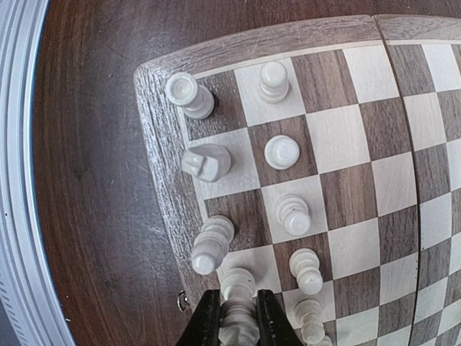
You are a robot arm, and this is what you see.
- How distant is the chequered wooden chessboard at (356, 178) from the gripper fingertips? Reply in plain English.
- Something like 8cm.
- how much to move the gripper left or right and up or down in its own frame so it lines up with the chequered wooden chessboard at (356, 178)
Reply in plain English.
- It's 6cm to the right and 4cm up.
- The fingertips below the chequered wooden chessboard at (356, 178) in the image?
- Yes.
